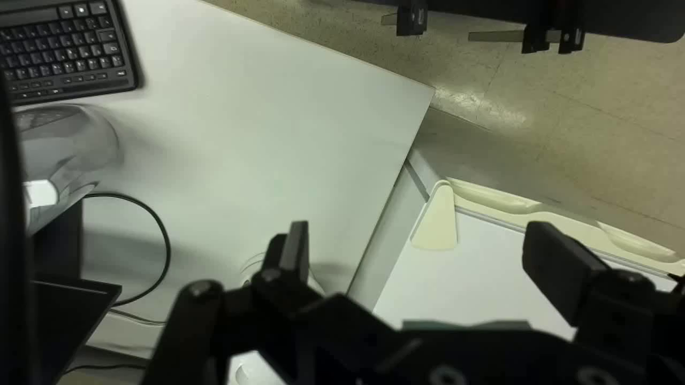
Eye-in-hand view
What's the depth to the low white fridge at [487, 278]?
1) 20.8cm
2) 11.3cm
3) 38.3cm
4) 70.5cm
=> 4
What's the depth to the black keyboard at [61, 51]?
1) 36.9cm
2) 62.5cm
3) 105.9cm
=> 2
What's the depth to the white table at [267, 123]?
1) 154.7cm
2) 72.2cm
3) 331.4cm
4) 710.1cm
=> 2
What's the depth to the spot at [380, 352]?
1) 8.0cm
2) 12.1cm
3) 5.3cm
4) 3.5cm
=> 1
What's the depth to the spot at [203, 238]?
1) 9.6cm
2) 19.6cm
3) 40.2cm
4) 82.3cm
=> 4
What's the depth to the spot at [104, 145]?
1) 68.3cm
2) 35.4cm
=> 1
